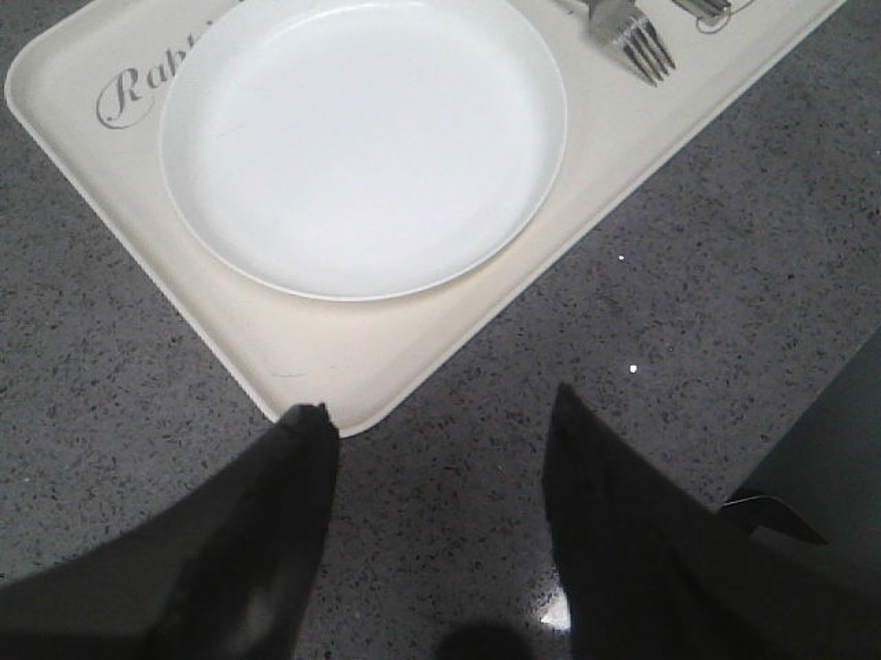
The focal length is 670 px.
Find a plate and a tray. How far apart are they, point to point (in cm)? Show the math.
Plate: at (359, 147), depth ≈ 32.2 cm
Tray: at (87, 85), depth ≈ 34.6 cm
Difference across the image ≈ 14.6 cm
Depth difference = 34.6 - 32.2 = 2.4 cm
Straight-line distance = √(difference across the image² + depth difference²) = √(14.6² + 2.4²) = 14.8 cm
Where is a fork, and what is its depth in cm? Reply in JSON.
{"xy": [620, 24], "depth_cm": 32.5}
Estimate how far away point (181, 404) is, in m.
0.280
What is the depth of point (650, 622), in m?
0.079
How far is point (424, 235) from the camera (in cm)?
30.1
